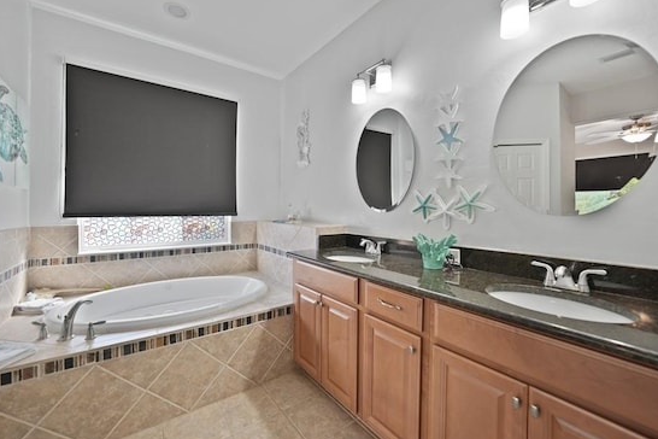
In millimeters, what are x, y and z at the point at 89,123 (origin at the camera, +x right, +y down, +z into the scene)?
(-2008, -803, 2179)

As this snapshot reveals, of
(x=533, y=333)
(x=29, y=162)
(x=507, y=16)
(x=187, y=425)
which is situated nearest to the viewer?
(x=533, y=333)

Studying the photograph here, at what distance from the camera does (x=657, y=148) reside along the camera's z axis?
1.07 meters

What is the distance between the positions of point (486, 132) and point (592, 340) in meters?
1.11

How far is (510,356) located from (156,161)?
113 inches

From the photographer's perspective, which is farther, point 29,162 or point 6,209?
point 29,162

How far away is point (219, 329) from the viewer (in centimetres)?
180

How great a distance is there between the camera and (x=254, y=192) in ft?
10.2

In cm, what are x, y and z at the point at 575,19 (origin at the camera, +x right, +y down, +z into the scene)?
(106, -87, 124)

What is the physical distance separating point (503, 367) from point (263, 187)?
273cm

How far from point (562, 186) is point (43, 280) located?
347cm

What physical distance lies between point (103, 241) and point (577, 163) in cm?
331

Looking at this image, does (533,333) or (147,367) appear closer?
(533,333)

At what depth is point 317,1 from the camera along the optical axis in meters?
2.05

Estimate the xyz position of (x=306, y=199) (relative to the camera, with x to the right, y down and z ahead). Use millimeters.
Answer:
(-249, -215, 2909)

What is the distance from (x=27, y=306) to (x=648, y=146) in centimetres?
343

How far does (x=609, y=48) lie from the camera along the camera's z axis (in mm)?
1171

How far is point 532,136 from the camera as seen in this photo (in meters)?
1.39

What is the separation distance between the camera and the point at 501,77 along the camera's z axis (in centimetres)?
147

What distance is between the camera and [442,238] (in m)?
1.73

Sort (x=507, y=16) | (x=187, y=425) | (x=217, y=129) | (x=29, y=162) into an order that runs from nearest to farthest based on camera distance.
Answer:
(x=507, y=16), (x=187, y=425), (x=29, y=162), (x=217, y=129)

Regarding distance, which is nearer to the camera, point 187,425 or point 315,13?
point 187,425

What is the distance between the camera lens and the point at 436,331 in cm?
120
